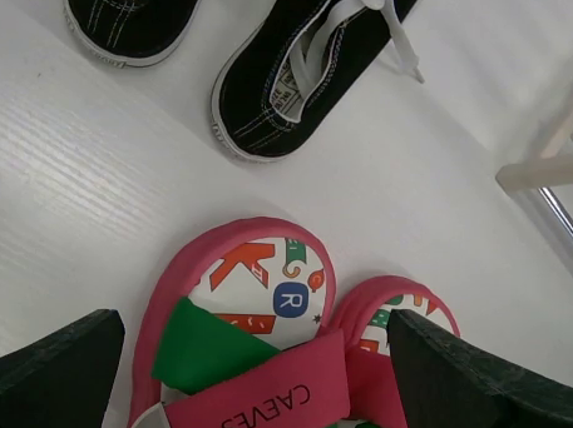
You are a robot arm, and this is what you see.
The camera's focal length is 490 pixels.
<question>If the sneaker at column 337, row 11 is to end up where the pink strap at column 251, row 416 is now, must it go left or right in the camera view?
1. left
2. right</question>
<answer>1. left</answer>
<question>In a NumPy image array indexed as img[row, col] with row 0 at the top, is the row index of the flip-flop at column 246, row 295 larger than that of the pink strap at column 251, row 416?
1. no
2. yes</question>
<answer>1. no</answer>
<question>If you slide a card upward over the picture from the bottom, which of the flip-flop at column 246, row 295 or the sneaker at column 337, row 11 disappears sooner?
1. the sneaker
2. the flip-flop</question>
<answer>2. the flip-flop</answer>
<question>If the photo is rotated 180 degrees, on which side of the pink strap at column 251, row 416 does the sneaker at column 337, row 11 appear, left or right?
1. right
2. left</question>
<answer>2. left</answer>
